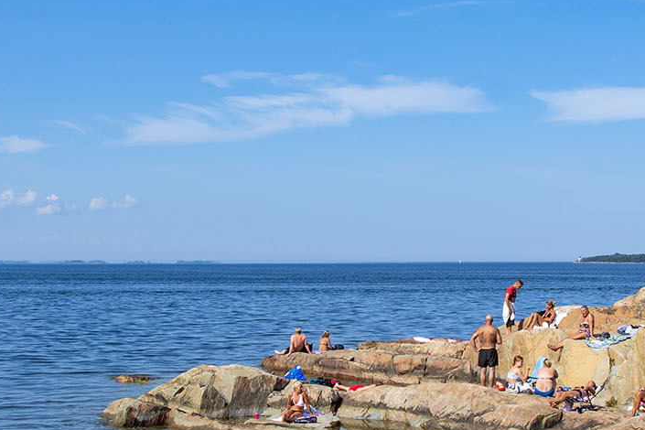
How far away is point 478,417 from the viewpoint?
20850 mm

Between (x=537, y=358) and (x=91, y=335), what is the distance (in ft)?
99.3

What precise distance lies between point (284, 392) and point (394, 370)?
15.9ft

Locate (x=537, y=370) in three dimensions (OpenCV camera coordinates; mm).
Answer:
(4830, 3508, 22936)

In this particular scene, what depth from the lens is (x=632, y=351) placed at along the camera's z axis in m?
21.6

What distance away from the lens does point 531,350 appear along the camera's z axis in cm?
2439

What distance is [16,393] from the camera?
95.8ft

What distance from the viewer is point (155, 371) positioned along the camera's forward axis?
3404cm

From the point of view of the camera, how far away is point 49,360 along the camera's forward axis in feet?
125

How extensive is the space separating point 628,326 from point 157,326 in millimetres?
37829

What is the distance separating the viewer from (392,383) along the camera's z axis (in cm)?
2768

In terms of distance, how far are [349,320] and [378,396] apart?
36.7 metres

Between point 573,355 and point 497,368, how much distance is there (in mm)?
2616

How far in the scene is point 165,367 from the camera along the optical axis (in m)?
35.5

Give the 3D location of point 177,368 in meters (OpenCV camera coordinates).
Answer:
(-4.76, 5.14, 35.17)

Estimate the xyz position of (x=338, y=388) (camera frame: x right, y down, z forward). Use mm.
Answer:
(401, 4314, 25767)

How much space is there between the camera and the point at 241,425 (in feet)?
73.6
